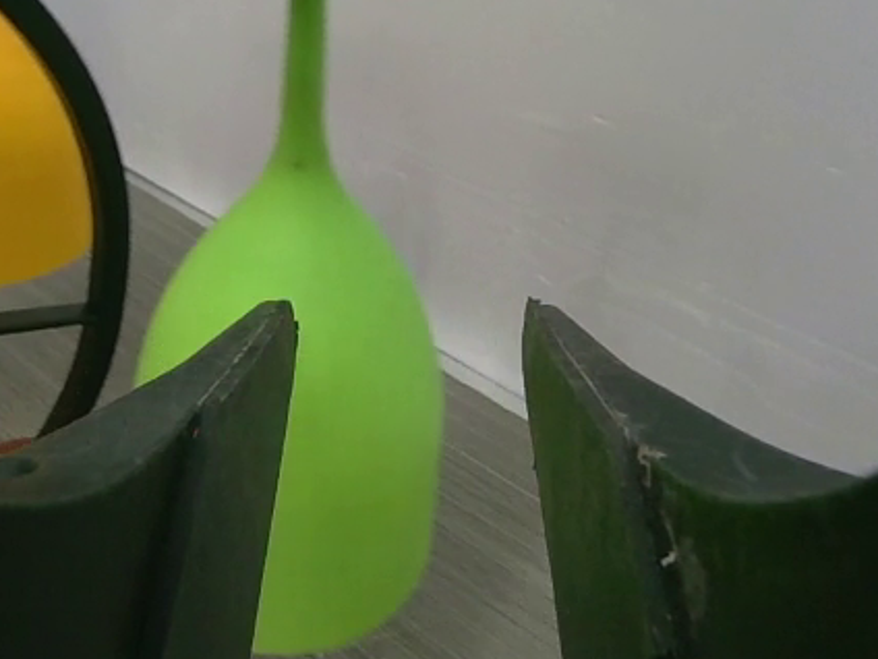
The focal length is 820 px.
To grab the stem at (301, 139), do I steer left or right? left
